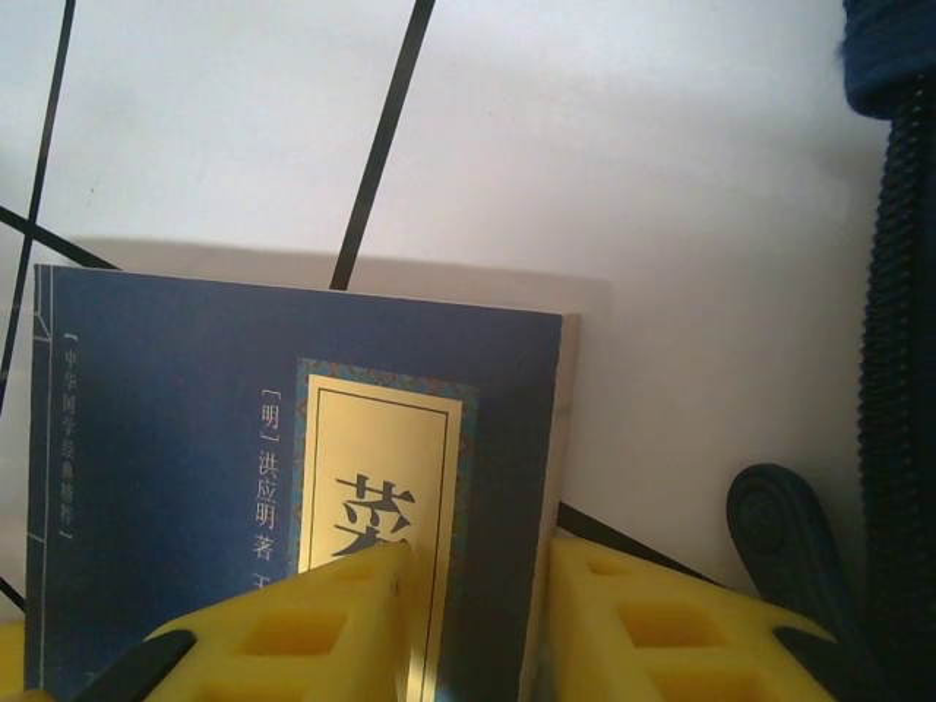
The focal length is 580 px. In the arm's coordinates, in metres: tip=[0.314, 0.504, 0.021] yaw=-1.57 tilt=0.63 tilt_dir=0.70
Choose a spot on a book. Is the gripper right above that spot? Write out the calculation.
Book: at (231, 435)
Spot straight below the gripper: (480, 570)
Error right in the picture ≈ -0.048 m
Error up in the picture ≈ 0.021 m
Picture right, in the arm's axes = (cos(yaw), sin(yaw)) = (cos(-1.57), sin(-1.57)) = (0.001, -1.000)
Picture up, in the arm's axes = (-sin(yaw), cos(yaw)) = (1.000, 0.001)
Move = error right × picture right + error up × picture up = -0.048 × (0.001, -1.000) + 0.021 × (1.000, 0.001) = (0.021, 0.048) m
Goal = tip + move = (0.314, 0.504) + (0.021, 0.048) = (0.335, 0.552) m
Length of the move = √(0.021² + 0.048²) = 0.052 m
Lined up (within 0.02 m)? 0.052 ≥ 0.02, so no
